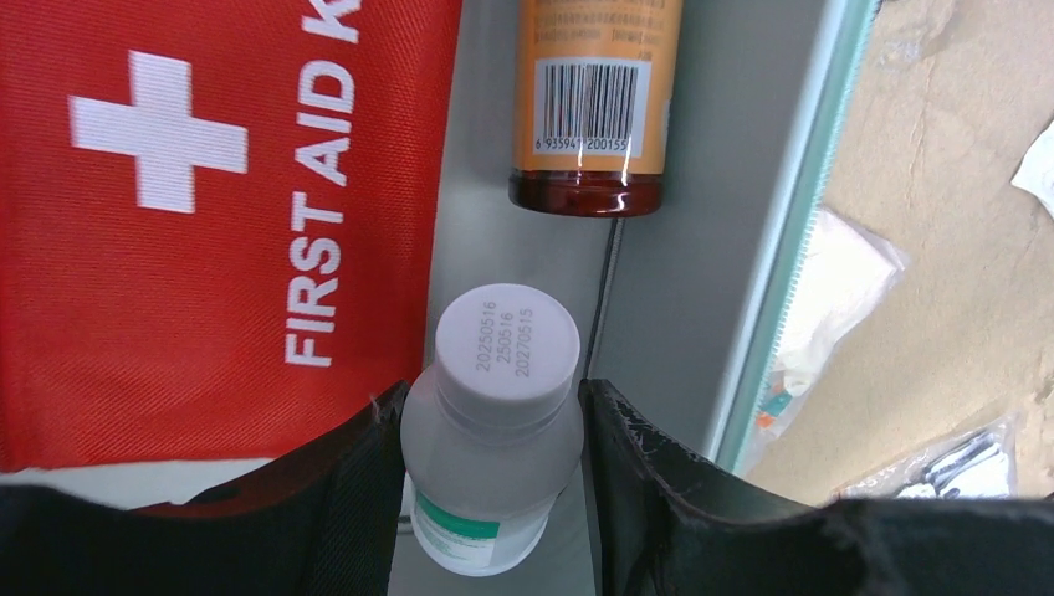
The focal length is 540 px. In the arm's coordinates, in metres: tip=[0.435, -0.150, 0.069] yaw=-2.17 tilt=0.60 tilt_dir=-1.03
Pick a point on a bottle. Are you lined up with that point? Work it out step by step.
Bottle: at (492, 419)
Where the gripper would land if it went straight down: (507, 393)
Offset right in the image ≈ -0.012 m
Offset up in the image ≈ 0.016 m (as if seen from straight overhead; perspective puts the point's pixel below the landing spot)
Image right, in the arm's axes = (cos(yaw), sin(yaw)) = (cos(-2.17), sin(-2.17)) = (-0.564, -0.826)
Image up, in the arm's axes = (-sin(yaw), cos(yaw)) = (0.826, -0.564)
Move = offset right · image right + offset up · image up = -0.012 · (-0.564, -0.826) + 0.016 · (0.826, -0.564) = (0.020, 0.001) m
New position = tip + move = (0.435, -0.150) + (0.020, 0.001) = (0.455, -0.149) m
Length of the move = √(0.020² + 0.001²) = 0.02002 m
Lined up (within 0.02 m)? 0.02002 ≥ 0.02, so no
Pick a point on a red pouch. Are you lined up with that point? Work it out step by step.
Red pouch: at (221, 124)
Where the gripper would land if it went straight down: (507, 393)
Offset right in the image ≈ -0.065 m
Offset up in the image ≈ 0.071 m
Image right, in the arm's axes = (cos(yaw), sin(yaw)) = (cos(-2.17), sin(-2.17)) = (-0.564, -0.826)
Image up, in the arm's axes = (-sin(yaw), cos(yaw)) = (0.826, -0.564)
Move = offset right · image right + offset up · image up = -0.065 · (-0.564, -0.826) + 0.071 · (0.826, -0.564) = (0.095, 0.014) m
New position = tip + move = (0.435, -0.150) + (0.095, 0.014) = (0.530, -0.136) m
Length of the move = √(0.095² + 0.014²) = 0.096 m
Lined up (within 0.02 m)? 0.096 ≥ 0.02, so no
